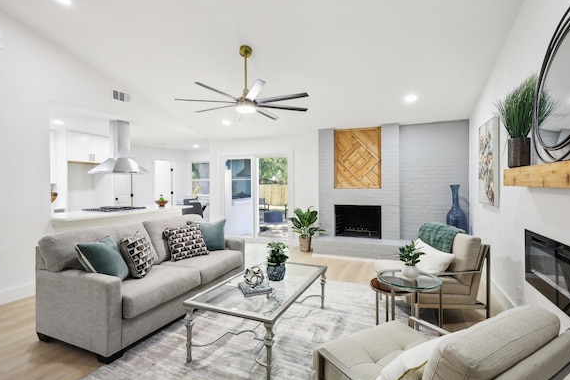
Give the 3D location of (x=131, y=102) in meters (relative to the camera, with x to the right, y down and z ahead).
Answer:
(-2.64, -1.51, 5.03)

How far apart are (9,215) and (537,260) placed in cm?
529

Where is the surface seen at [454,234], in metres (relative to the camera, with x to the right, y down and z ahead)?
(1.69, 0.44, 2.89)

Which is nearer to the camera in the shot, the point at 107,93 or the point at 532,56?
the point at 532,56

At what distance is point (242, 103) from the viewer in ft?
10.2

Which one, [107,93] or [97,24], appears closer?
[97,24]

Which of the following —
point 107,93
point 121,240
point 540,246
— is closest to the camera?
point 540,246

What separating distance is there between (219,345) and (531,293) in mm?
2526

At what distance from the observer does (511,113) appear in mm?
2287

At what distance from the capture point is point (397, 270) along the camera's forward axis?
2560 millimetres

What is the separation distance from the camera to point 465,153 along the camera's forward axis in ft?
16.2

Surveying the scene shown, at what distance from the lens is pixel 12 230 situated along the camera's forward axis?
3488mm

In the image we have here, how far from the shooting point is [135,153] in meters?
8.01

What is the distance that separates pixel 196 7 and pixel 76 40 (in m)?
1.96

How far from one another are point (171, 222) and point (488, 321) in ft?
10.7

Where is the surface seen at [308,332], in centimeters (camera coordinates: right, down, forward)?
(21, 124, 255)

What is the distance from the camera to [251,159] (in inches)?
260

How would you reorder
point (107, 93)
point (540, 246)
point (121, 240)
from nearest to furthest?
point (540, 246)
point (121, 240)
point (107, 93)

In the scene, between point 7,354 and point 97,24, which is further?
point 97,24

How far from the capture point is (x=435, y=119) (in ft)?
16.5

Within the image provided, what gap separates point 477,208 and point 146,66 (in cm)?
531

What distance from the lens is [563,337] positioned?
103 cm

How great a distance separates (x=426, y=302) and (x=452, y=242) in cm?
67
